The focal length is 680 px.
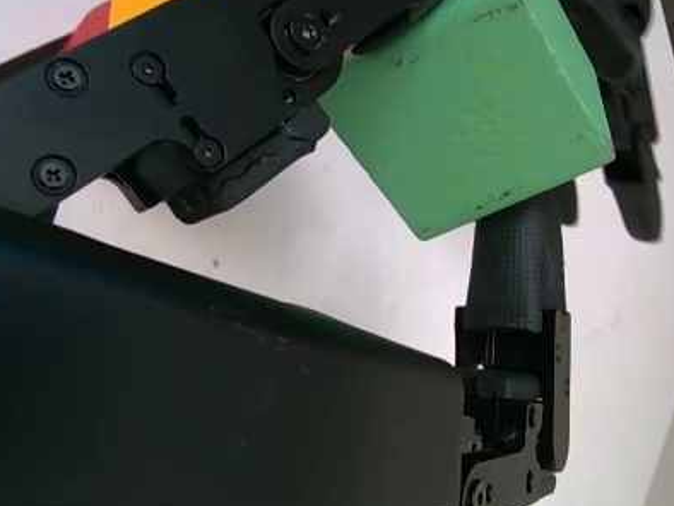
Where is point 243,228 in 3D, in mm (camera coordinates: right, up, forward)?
(-43, 12, 324)

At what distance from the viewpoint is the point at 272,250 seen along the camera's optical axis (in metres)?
0.338

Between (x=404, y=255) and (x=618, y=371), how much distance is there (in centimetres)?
34.1

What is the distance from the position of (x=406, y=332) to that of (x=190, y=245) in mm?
160

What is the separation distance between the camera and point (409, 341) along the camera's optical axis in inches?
16.31

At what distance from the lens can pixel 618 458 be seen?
637 millimetres

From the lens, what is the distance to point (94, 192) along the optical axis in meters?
0.273

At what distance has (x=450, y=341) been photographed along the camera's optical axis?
0.446m

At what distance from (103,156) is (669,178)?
77.5 centimetres

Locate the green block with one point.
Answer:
(474, 106)

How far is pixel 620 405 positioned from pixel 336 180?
1.409 ft

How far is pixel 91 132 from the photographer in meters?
0.075

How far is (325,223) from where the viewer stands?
1.191 ft

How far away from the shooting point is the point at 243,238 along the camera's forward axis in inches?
12.78

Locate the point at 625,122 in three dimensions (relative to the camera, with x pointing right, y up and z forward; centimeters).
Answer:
(12.1, 5.5, 26.9)
